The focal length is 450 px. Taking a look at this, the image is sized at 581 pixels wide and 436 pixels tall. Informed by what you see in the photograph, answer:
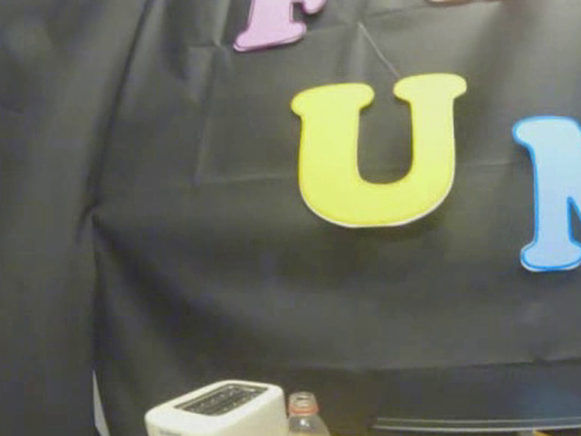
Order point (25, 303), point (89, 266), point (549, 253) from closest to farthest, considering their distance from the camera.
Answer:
point (549, 253)
point (25, 303)
point (89, 266)

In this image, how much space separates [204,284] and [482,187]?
585 mm

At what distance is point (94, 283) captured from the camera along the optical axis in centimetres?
95.4

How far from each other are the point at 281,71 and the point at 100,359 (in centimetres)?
86.4

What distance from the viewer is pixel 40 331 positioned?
781 mm

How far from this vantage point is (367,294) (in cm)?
77.6

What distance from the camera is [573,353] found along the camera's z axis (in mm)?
622

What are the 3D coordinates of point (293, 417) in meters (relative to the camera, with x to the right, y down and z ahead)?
(-0.007, 0.250, 0.451)

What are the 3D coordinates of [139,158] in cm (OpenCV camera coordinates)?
(-36.8, -16.2, 101.2)

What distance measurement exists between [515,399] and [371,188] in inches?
19.45

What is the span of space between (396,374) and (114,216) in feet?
2.44

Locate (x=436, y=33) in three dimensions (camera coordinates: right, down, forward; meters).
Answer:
(0.279, -0.444, 0.818)

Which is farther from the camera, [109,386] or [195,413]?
[109,386]

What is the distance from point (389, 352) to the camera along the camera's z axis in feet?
2.45

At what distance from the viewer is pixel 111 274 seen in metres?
0.98

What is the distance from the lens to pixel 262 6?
1012mm

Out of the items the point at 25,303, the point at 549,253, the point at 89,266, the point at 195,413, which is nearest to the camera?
the point at 195,413

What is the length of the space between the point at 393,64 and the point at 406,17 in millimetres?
144

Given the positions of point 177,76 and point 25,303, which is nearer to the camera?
point 25,303

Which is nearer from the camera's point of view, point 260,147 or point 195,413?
point 195,413

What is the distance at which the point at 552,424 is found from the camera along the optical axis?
13.30 inches

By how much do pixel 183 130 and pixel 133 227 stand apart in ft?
0.88

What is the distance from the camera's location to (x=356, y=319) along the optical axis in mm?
777
